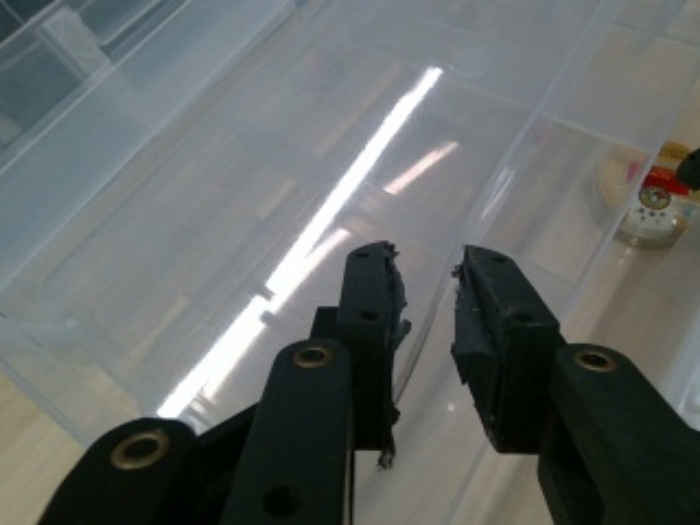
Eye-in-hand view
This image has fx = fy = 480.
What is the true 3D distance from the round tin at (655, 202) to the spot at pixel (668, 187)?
13 mm

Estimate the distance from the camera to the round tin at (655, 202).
275 mm

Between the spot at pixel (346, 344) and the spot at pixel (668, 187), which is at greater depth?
the spot at pixel (668, 187)

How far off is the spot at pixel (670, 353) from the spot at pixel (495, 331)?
242 mm

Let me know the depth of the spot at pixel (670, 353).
258 mm

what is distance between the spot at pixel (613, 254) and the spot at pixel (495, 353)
258 mm

